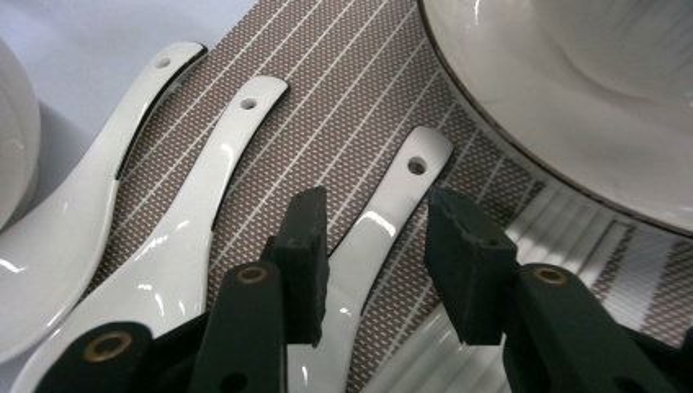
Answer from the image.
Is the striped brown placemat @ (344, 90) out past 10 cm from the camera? yes
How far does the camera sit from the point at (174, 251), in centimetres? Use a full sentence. The distance from the camera to the point at (174, 251) is 11.2 cm.
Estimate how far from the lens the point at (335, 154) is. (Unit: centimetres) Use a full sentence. Along the camera's viewing axis, the point at (335, 154) is 13.3 cm out.
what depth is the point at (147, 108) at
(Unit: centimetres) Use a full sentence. In this image, the depth of the point at (147, 108) is roughly 13.2 cm.
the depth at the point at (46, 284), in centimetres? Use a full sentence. From where the picture was taken, the point at (46, 284) is about 11.0 cm away.
